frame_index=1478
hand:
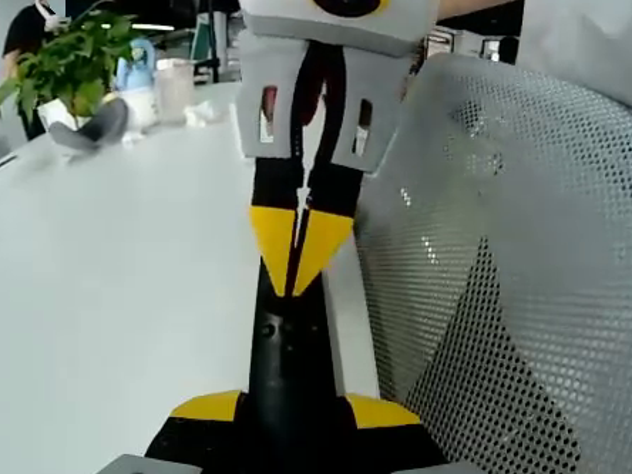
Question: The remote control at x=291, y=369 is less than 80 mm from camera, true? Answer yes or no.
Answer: No.

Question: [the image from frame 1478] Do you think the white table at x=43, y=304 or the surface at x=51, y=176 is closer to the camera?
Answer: The white table at x=43, y=304.

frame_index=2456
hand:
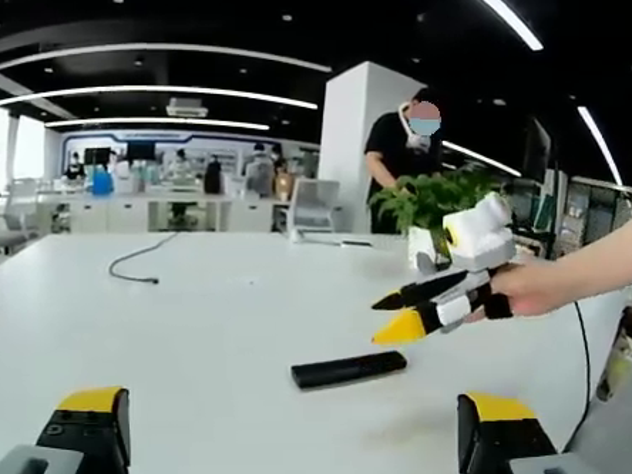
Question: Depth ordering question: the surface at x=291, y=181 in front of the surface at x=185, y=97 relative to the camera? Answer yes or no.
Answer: Yes.

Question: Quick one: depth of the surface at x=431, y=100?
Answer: 1527 mm.

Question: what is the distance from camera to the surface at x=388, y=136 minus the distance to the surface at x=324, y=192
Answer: -1311 mm.

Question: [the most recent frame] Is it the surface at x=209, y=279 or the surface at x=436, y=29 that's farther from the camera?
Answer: The surface at x=436, y=29.

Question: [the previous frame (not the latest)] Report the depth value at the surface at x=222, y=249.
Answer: 217 mm.

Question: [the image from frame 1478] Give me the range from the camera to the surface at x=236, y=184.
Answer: 310 mm.

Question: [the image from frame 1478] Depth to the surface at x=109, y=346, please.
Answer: 136 mm.

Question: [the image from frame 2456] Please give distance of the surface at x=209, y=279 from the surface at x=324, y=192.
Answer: 2388 mm.

